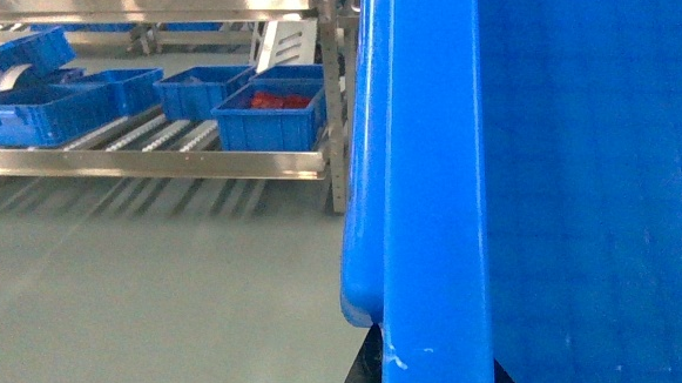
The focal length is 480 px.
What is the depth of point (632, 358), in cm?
21.3
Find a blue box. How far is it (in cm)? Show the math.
Position in the image: (247, 128)
Edges: (214, 115), (325, 115)
Size in the image = 325 - 214 = 111 px
Physical size ≈ 40.2 cm
Depth = focal length × physical size / size in the image = 480 × 40.2 / 111 = 173.8 cm
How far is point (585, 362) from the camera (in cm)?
21.3
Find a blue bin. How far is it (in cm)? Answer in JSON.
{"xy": [46, 115], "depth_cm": 179.7}
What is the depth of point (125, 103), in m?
2.228
